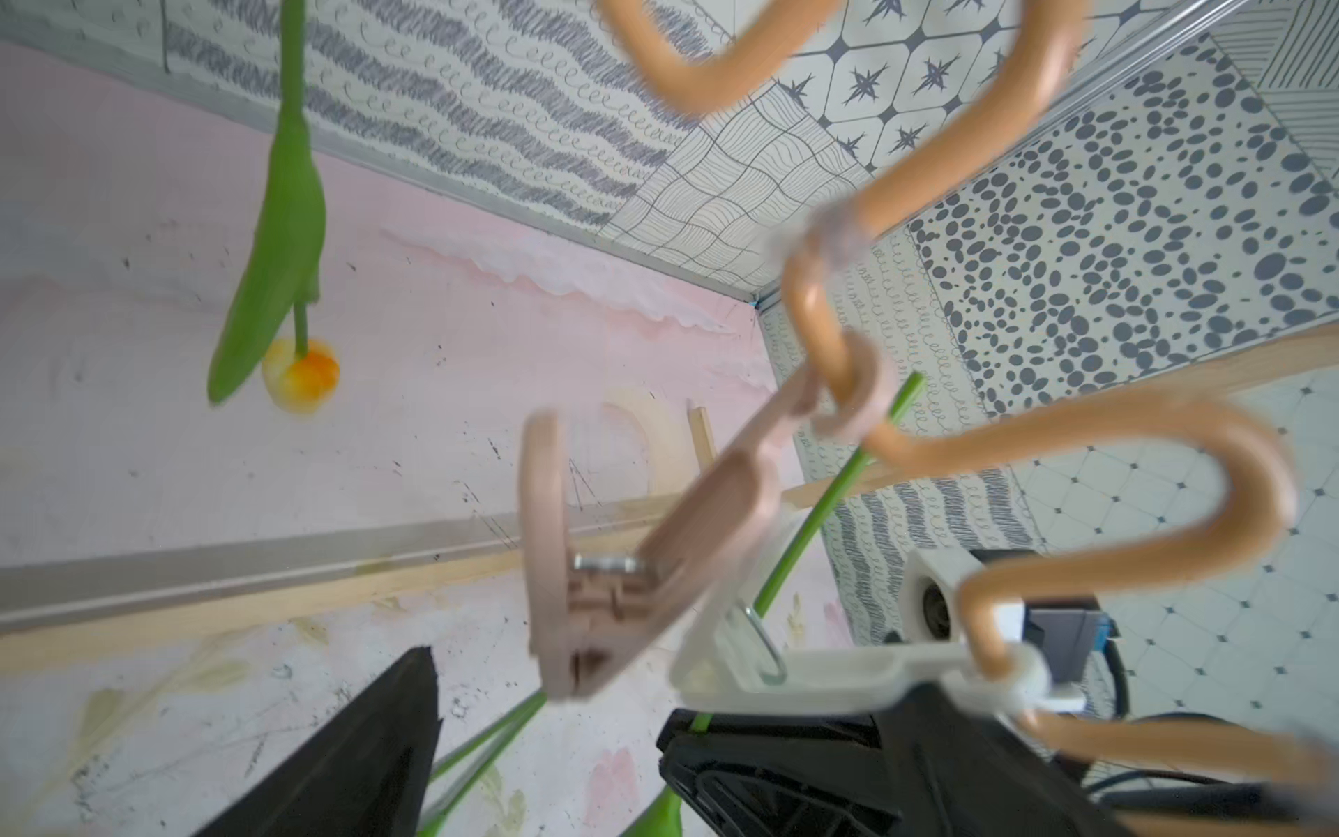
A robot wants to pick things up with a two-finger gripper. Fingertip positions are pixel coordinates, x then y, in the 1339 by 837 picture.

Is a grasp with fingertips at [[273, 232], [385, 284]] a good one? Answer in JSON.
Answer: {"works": false, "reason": "finger_hits_object"}

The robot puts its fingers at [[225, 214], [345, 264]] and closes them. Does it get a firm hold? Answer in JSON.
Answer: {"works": true}

